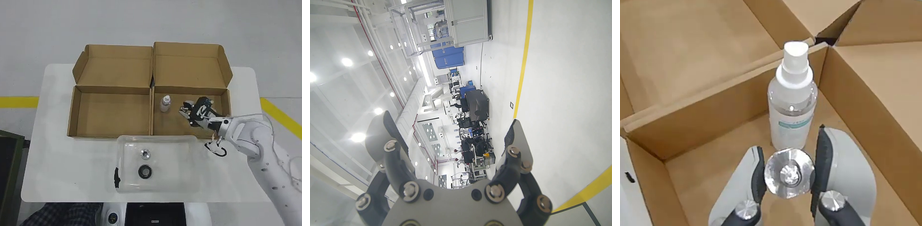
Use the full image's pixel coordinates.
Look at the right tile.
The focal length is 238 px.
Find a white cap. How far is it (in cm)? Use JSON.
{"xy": [795, 61], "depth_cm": 14.8}
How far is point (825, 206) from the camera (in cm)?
8.9
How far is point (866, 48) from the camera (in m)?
0.267
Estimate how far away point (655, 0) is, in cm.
35.4
